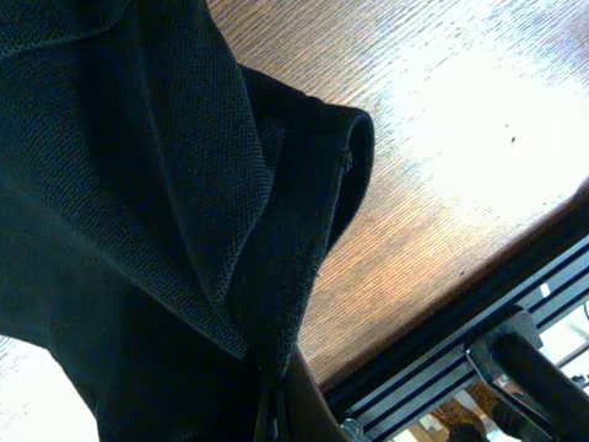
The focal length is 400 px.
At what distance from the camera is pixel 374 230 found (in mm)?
217

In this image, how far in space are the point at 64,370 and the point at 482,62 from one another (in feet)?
0.816

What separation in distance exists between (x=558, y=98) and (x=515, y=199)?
0.189 ft

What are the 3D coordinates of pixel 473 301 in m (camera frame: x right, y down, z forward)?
(0.112, 0.051, 0.255)

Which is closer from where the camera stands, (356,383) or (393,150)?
(393,150)

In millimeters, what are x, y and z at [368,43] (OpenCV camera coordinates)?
(31, -75, 170)

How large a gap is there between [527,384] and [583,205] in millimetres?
116

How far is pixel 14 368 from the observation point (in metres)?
0.190

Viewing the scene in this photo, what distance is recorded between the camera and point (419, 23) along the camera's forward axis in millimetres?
172

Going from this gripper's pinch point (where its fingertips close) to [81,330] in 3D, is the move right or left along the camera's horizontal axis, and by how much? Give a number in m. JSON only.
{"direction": "left", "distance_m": 0.092}

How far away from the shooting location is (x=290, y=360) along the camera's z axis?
8.1 centimetres

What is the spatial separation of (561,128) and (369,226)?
0.119 metres

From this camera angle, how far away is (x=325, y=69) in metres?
0.169

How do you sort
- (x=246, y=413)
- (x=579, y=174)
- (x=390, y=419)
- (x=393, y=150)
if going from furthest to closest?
(x=390, y=419) → (x=579, y=174) → (x=393, y=150) → (x=246, y=413)

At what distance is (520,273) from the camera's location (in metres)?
0.251

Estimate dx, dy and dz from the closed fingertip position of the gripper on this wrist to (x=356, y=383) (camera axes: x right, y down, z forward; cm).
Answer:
(4.5, 7.2, 16.7)

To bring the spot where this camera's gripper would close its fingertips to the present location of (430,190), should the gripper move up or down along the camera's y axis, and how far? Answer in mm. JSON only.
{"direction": "up", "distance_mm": 50}

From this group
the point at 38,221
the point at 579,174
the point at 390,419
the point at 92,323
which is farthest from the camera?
the point at 390,419

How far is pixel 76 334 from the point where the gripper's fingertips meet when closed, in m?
0.127

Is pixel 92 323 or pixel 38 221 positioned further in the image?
pixel 92 323

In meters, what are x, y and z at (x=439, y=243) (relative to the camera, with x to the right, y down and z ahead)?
(0.084, 0.013, 0.236)

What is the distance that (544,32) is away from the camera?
7.57 inches

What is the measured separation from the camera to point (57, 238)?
0.159m

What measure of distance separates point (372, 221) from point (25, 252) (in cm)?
16.3

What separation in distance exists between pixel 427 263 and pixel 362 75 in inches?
4.75

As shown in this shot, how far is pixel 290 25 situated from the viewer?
6.18 inches
